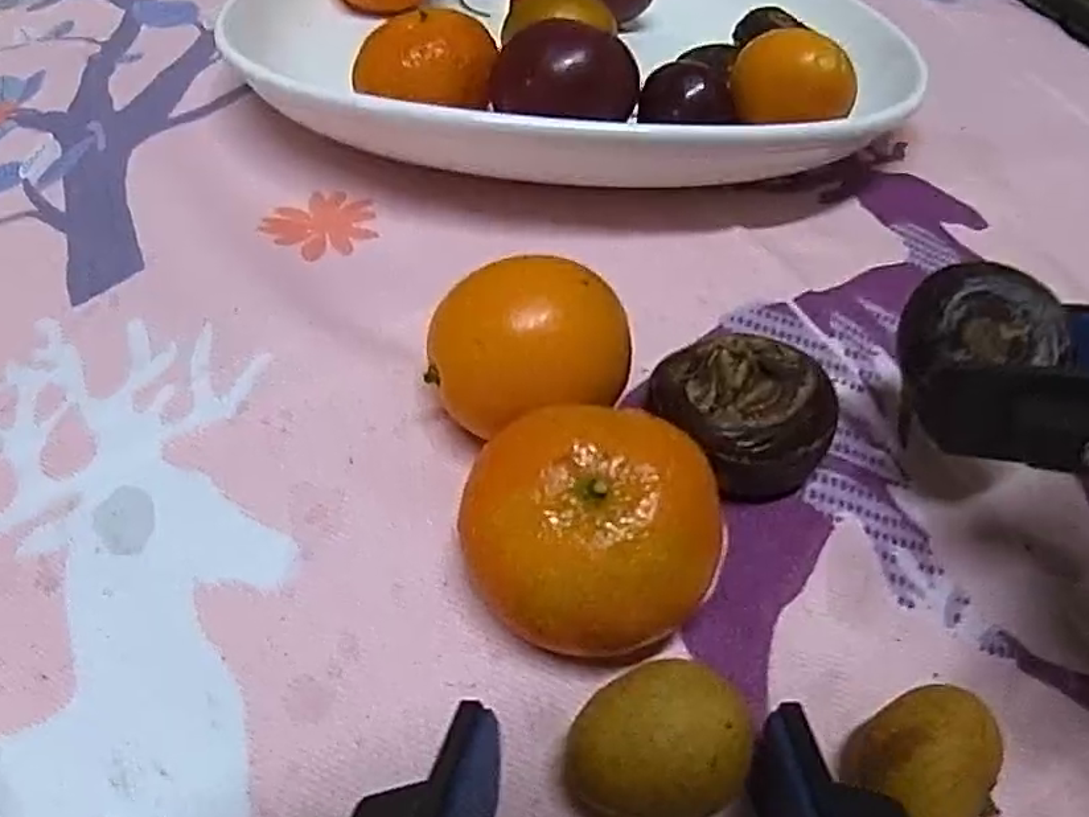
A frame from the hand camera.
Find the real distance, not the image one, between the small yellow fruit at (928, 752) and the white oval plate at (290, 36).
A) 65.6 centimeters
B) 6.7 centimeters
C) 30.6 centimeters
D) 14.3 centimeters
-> C
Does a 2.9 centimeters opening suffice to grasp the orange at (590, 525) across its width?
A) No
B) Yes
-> A
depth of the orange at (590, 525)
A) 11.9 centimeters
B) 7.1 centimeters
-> A
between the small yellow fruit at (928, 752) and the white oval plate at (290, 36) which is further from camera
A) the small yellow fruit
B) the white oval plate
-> B
